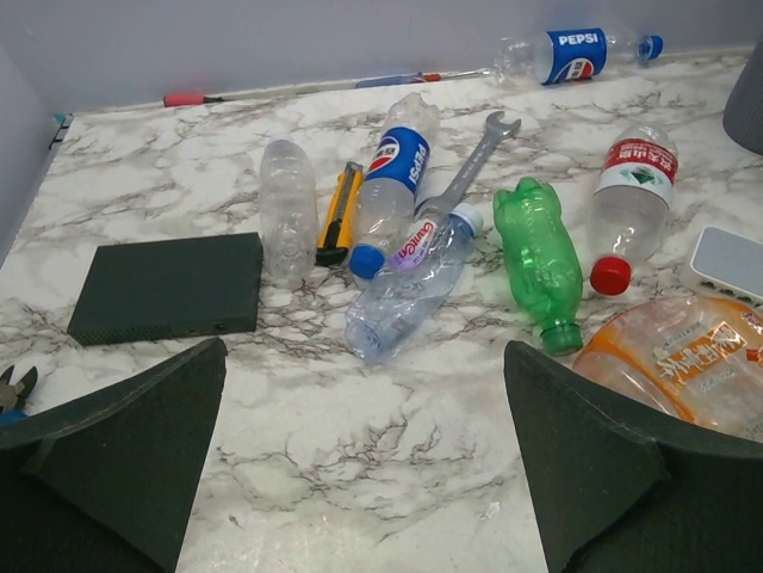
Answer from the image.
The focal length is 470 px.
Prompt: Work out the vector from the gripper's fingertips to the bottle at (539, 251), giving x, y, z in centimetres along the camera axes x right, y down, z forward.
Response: (13.7, -5.4, 24.6)

